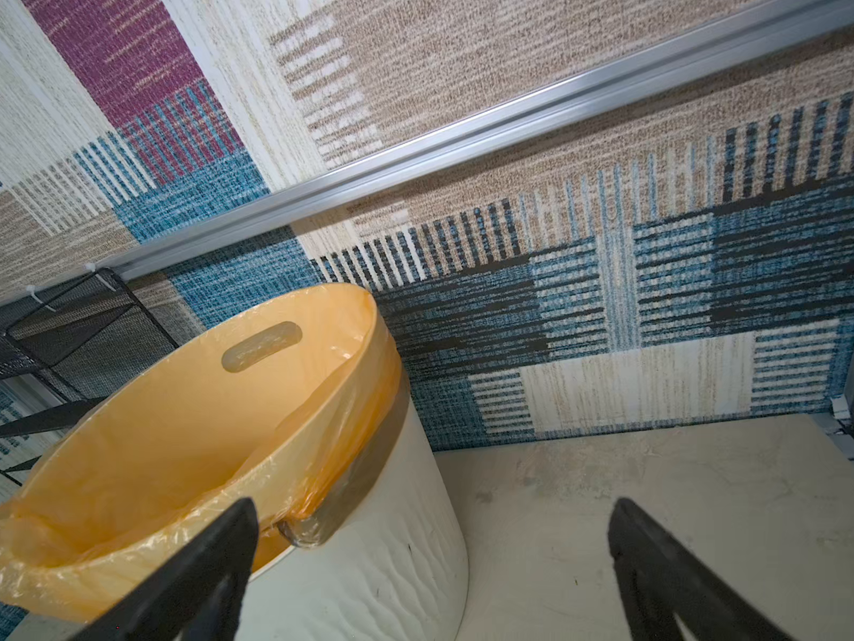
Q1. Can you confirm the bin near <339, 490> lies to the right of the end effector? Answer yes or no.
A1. No.

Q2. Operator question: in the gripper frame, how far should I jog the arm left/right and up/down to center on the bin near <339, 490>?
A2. Left: 2.0in and down: 3.3in.

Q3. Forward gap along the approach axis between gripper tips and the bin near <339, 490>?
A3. 3.1in.

